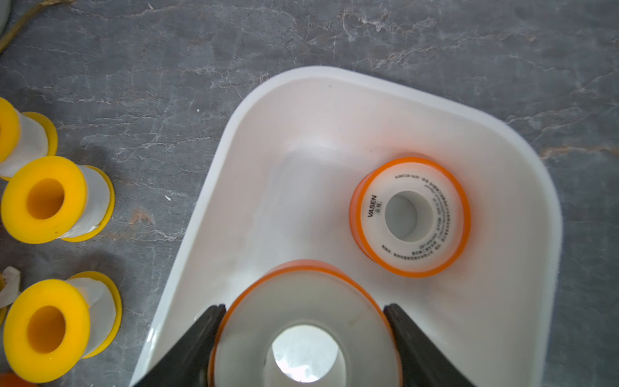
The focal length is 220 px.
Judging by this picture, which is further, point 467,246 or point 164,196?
point 164,196

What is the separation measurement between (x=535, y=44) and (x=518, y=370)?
22.8 centimetres

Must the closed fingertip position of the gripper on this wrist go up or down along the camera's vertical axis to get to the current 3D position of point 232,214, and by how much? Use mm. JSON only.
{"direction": "up", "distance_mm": 38}

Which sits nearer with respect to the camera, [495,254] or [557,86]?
[495,254]

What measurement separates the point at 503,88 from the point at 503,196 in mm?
118

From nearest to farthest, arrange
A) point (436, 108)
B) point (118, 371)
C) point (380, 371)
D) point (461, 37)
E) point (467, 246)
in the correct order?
1. point (380, 371)
2. point (436, 108)
3. point (467, 246)
4. point (118, 371)
5. point (461, 37)

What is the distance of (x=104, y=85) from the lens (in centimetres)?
18.8

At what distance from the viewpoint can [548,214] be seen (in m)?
0.098

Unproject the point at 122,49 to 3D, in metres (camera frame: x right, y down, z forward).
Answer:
(-0.161, -0.119, 0.192)

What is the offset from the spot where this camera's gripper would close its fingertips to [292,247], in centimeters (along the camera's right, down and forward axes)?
(-0.9, -1.4, 6.2)

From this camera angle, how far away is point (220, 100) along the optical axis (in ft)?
0.600

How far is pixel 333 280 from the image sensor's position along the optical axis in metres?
0.082

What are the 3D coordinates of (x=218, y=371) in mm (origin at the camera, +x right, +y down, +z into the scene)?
(-25, 50, 65)

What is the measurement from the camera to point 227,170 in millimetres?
113

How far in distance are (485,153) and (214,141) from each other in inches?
7.11

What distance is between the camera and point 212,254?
126 millimetres

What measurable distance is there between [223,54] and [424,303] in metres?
0.243

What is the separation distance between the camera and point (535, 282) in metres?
0.097

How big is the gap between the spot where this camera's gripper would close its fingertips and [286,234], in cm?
6.9

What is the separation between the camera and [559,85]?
0.571 ft

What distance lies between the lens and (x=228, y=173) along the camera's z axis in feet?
0.378

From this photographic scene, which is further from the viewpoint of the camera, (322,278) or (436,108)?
(436,108)

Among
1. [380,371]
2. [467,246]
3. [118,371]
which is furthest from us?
[118,371]

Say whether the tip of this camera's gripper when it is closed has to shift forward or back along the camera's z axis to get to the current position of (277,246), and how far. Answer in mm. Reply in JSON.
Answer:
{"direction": "forward", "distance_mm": 63}

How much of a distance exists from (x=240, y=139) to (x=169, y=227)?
0.104m

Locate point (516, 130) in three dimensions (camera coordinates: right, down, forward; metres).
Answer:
(0.168, -0.046, 0.170)

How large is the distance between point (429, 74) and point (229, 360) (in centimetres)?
22.1
